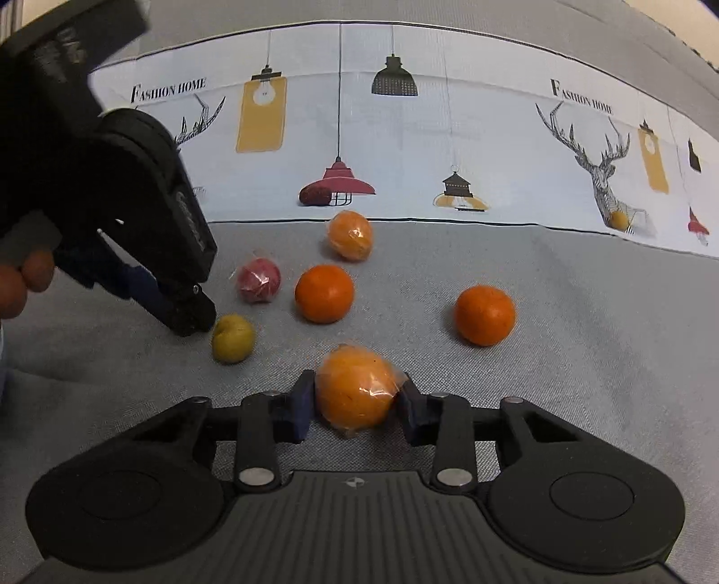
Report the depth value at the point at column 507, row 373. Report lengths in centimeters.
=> 16.7
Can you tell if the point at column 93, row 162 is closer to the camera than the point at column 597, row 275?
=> yes
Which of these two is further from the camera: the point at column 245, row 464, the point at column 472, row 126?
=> point at column 472, row 126
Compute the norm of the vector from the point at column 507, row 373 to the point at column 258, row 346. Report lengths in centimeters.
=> 14.1
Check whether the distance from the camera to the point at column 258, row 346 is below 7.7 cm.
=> no
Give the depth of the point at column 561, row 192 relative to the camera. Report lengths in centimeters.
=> 36.3
